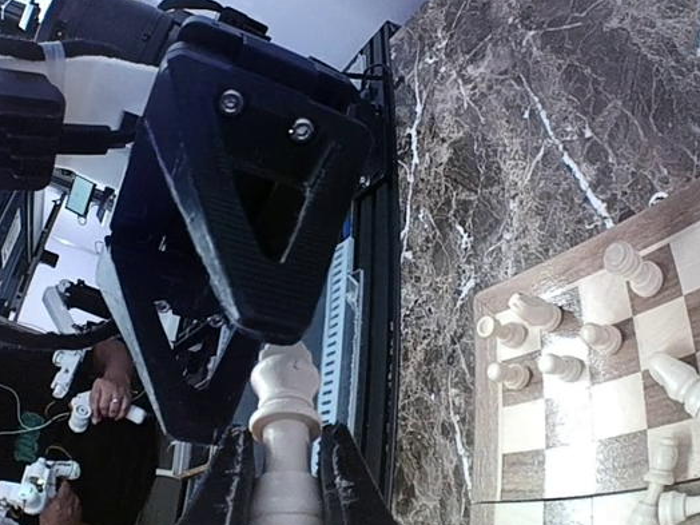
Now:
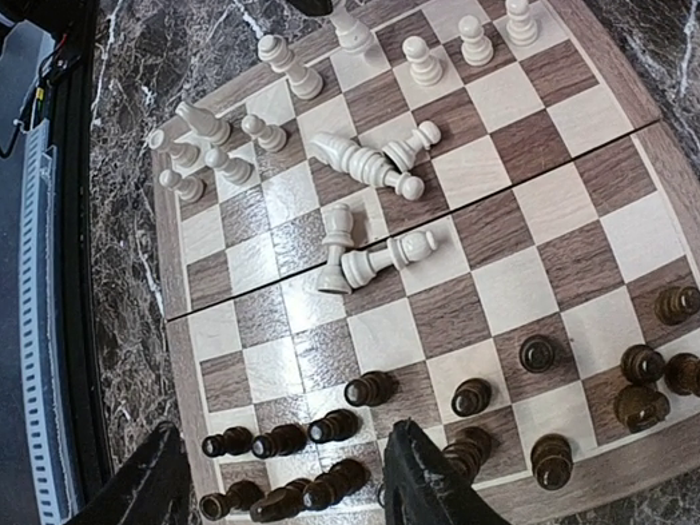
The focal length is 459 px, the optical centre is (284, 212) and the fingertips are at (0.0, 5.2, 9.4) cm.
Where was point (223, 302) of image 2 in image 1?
[533, 501]
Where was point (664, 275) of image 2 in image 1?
out of view
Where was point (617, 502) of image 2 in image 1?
out of view
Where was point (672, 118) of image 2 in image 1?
out of view
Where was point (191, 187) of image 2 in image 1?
[518, 378]
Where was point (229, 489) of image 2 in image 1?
out of view
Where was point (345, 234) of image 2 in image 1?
[667, 474]
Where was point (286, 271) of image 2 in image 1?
[601, 489]
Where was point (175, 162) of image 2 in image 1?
[502, 345]
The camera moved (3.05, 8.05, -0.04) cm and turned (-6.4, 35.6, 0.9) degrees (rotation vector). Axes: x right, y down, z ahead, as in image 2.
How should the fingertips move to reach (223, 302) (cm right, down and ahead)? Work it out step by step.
Same point in image 1: (533, 501)
Lens distortion: too large to triangulate
Depth ≈ 24.9 cm
Right of the camera = (x - centre x) · depth / focal length = (223 - 284) · 24.9 / 459 = -3.3 cm
Down from the camera = (y - centre y) · depth / focal length = (302 - 212) · 24.9 / 459 = 4.9 cm
Offset = (right, down, depth) - fingertips = (-3.3, 4.9, 24.9) - (0.0, 5.2, 9.4) = (-3.3, -0.3, 15.5) cm
Between the fingers? no
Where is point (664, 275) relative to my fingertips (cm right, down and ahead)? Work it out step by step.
Same point in image 1: out of view, so can't triangulate
Depth ≈ 14.0 cm
Right of the camera ≈ 15.4 cm
Down from the camera ≈ 2.6 cm
Offset = (right, down, depth) - fingertips = (15.4, 2.6, 14.0) - (0.0, 5.2, 9.4) = (15.4, -2.6, 4.6) cm
Between the fingers? no
